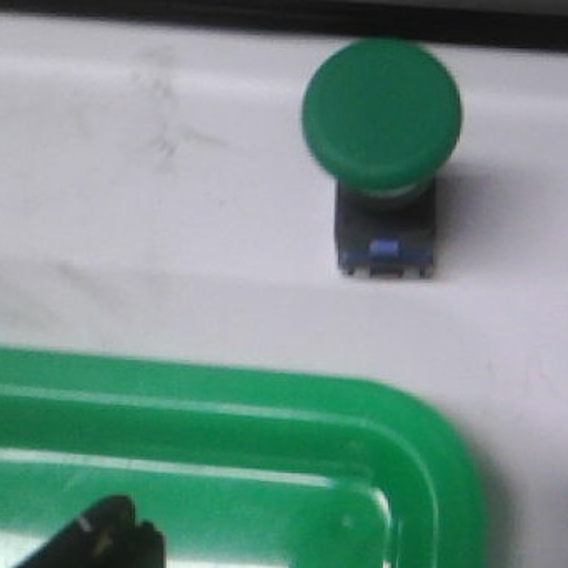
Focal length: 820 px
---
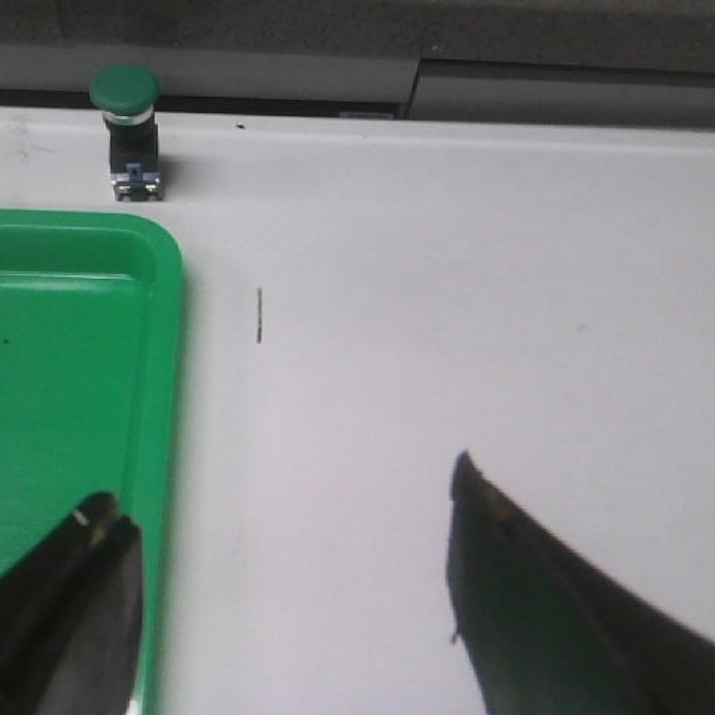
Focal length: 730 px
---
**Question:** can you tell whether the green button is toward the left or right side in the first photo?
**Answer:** Right

